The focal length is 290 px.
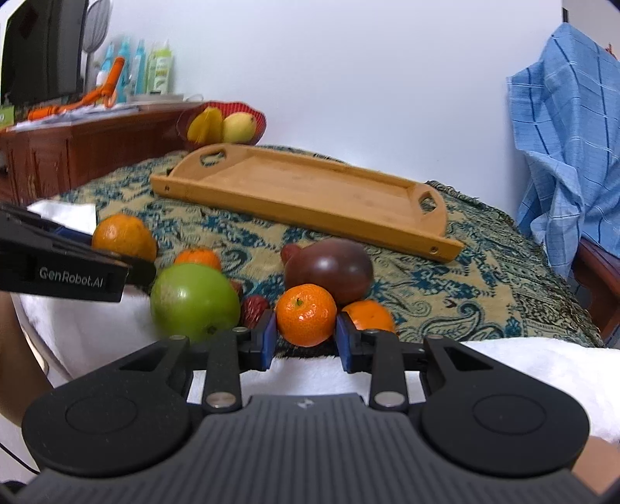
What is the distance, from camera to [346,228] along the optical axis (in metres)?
0.299

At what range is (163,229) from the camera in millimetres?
279

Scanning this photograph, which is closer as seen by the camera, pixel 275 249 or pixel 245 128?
pixel 275 249

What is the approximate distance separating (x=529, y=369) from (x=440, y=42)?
31.60 inches

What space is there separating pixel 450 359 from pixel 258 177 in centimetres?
39.5

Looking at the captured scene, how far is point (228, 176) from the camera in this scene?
413mm

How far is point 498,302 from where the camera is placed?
9.56 inches

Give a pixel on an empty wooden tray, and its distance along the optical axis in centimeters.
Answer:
(310, 209), 29.8 centimeters

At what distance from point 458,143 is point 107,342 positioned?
2.794 feet

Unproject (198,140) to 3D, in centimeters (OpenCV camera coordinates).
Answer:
(-23.9, -23.5, 57.0)

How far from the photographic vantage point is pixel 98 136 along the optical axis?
0.431 metres

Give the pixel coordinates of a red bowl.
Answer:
(260, 116)

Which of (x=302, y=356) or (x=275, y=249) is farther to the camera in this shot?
(x=275, y=249)

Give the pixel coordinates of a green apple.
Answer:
(194,301)

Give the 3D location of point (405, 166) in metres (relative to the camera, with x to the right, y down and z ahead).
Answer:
(0.276, -0.228, 0.763)

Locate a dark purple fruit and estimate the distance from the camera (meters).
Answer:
(329,271), 0.186 meters

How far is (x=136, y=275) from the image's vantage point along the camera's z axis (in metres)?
0.161

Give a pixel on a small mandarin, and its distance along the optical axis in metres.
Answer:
[306, 315], 0.135 metres

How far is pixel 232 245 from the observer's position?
27.4 cm

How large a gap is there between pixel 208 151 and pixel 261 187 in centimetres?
12.7

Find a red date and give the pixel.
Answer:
(254,310)

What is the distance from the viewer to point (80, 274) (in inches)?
3.54

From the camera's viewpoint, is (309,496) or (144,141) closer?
(309,496)
